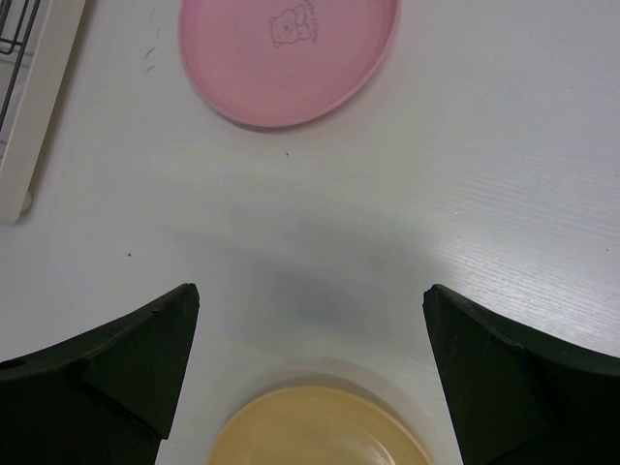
In this image, which is closer: the spot at x=64, y=387 or the spot at x=309, y=205?
Answer:
the spot at x=64, y=387
Which is farther out, the spot at x=141, y=323 or the spot at x=502, y=139?
Answer:
the spot at x=502, y=139
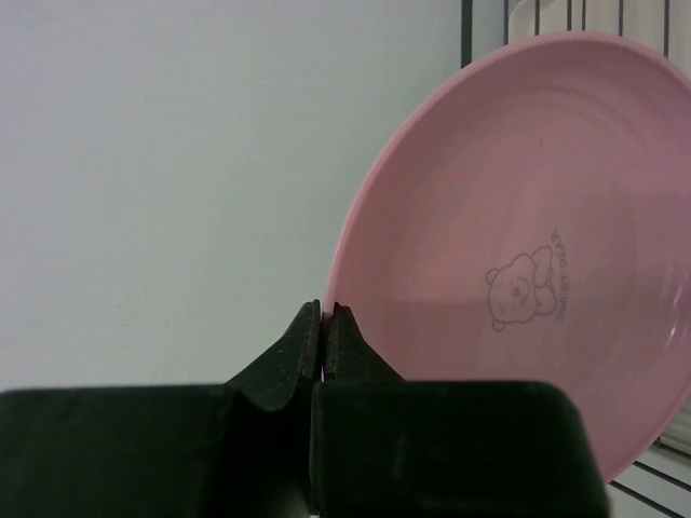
In this image, which is closer: the spot at x=512, y=89 or the spot at x=303, y=83?
Answer:
the spot at x=512, y=89
Which is farther out, the spot at x=558, y=99 or the spot at x=376, y=44?
Answer:
the spot at x=376, y=44
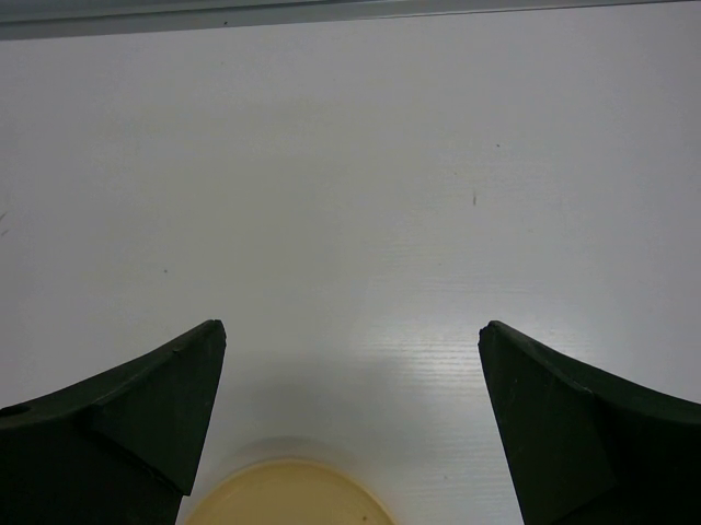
Which is farther out, the spot at x=555, y=439 or the spot at x=583, y=76?
Answer:
the spot at x=583, y=76
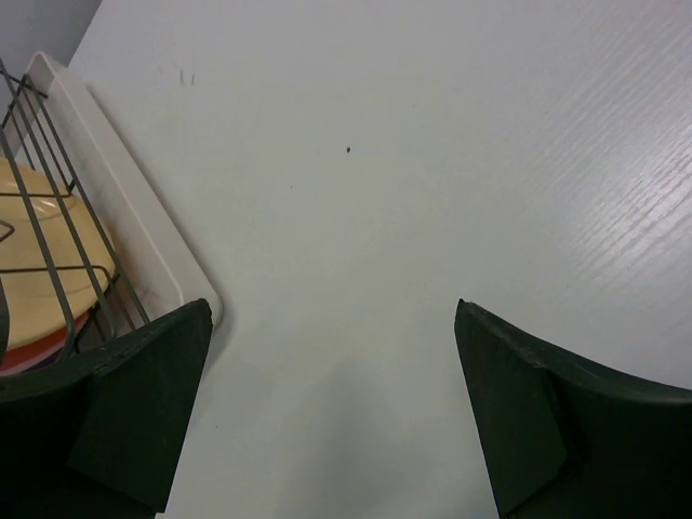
Which is farther out, the spot at x=238, y=409 or the spot at x=515, y=417?
Answer:
the spot at x=238, y=409
